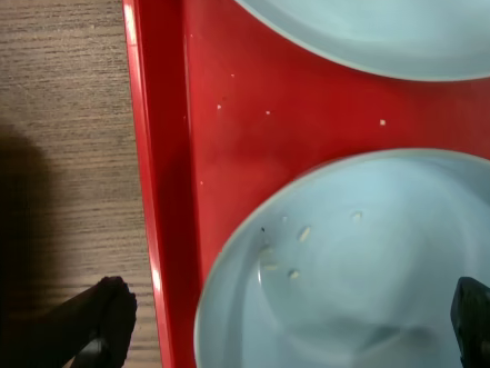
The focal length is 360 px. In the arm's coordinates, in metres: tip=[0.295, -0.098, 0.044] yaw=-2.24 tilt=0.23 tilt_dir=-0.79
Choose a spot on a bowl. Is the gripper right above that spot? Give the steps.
Bowl: pixel (343, 261)
Going straight down, the gripper lands at: (287, 226)
Gap right in the image ≈ 0.023 m
Gap up in the image ≈ -0.016 m
Image right, in the arm's axes = (cos(yaw), sin(yaw)) = (cos(-2.24), sin(-2.24)) = (-0.620, -0.784)
Image up, in the arm's axes = (-sin(yaw), cos(yaw)) = (0.784, -0.620)
Move = gap right * image right + gap up * image up = 0.023 * (-0.620, -0.784) + (-0.016) * (0.784, -0.620) = (-0.027, -0.008) m
New position = tip + move = (0.295, -0.098) + (-0.027, -0.008) = (0.268, -0.106) m
Distance to move = sqrt((-0.027)^2 + (-0.008)^2) = 0.028 m
Lined up (within 0.02 m)? 0.028 >= 0.02, so no
